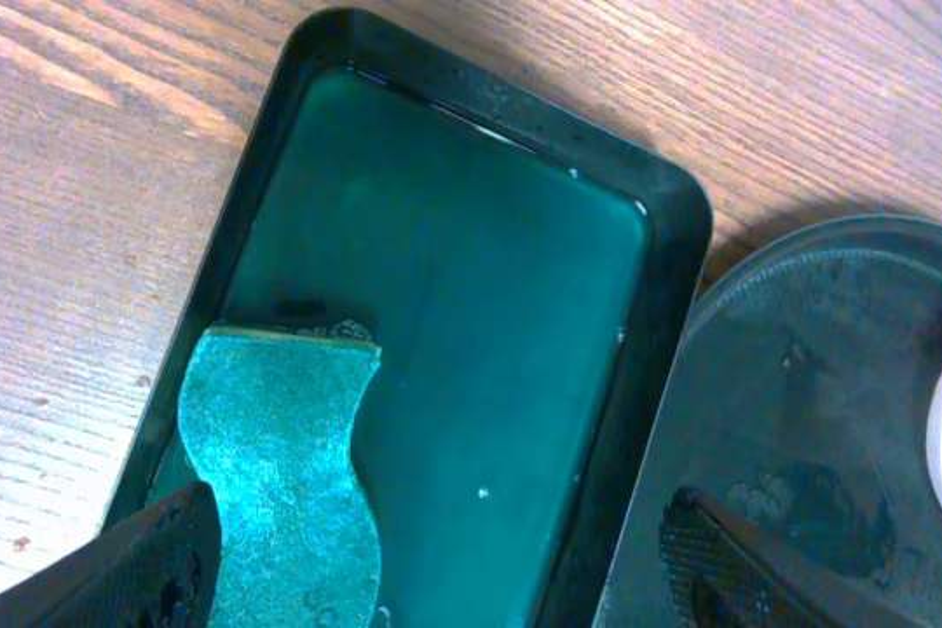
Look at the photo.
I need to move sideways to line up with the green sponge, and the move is 6.1 cm to the left.
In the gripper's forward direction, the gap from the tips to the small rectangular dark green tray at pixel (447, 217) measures 17.7 cm.
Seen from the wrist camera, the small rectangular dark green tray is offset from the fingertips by 0.3 cm to the right.
